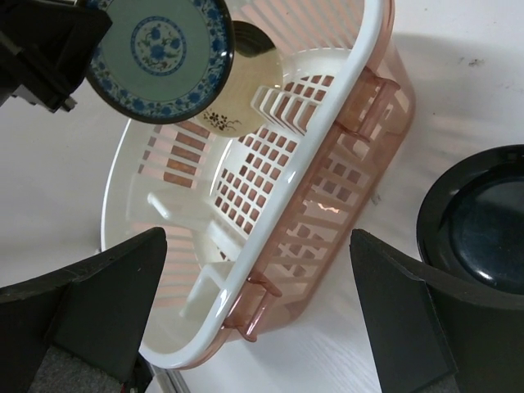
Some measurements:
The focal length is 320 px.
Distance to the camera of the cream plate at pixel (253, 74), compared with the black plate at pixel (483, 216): farther.
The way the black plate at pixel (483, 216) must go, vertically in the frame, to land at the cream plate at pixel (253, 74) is up.
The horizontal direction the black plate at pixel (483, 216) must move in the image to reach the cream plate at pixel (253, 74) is left.
